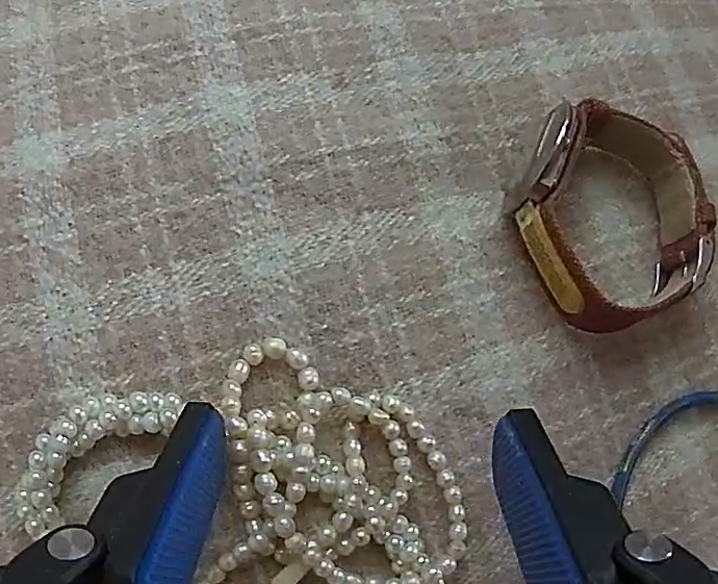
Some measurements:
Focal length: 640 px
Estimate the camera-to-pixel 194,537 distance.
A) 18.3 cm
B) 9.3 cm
B)
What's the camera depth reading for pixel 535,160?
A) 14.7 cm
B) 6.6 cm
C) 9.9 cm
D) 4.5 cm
A)
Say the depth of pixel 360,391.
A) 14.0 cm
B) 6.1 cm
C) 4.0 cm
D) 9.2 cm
A)
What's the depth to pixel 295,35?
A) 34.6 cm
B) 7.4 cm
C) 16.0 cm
C)
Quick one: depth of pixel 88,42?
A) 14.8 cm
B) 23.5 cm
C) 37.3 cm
A)
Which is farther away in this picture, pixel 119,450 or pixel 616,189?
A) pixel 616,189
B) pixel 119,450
A)
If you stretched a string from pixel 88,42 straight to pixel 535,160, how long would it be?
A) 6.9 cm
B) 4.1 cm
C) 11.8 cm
C)
